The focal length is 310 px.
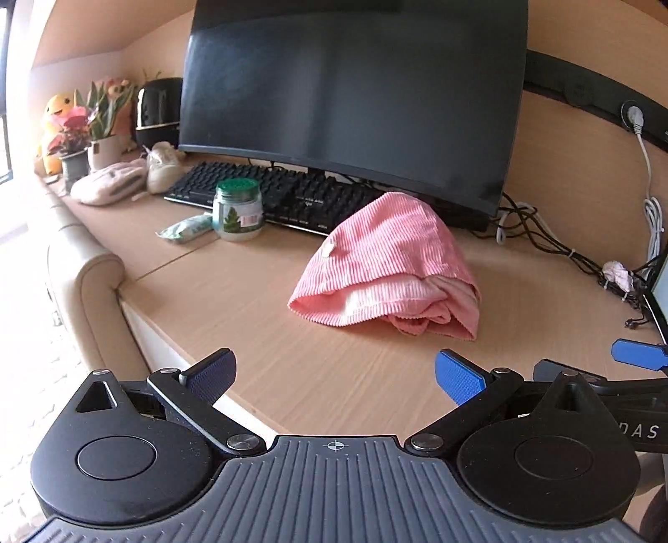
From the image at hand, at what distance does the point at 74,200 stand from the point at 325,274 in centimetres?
71.1

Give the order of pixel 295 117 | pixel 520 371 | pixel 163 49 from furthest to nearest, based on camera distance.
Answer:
pixel 163 49 → pixel 295 117 → pixel 520 371

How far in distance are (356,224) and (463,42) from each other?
31.1 cm

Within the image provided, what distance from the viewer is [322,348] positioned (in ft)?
0.989

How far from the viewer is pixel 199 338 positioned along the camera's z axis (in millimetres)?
295

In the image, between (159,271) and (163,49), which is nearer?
(159,271)

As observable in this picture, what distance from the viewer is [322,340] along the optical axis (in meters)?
0.311

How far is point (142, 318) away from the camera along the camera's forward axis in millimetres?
312

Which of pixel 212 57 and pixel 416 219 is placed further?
pixel 212 57

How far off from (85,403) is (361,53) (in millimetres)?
515

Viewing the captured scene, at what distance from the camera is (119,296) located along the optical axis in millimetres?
339

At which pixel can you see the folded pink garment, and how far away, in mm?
[388,267], 316 mm

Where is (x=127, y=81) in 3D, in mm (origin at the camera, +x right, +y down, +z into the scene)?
(-773, -727, 800)

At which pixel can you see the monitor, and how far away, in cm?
(355,96), 42.6 cm

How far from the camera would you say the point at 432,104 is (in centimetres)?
37.9

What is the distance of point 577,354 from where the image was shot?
0.968 ft

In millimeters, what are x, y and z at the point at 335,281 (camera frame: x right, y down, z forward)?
(-1, 4, 327)

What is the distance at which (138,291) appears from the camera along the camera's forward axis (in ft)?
1.130

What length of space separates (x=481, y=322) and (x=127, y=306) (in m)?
0.434
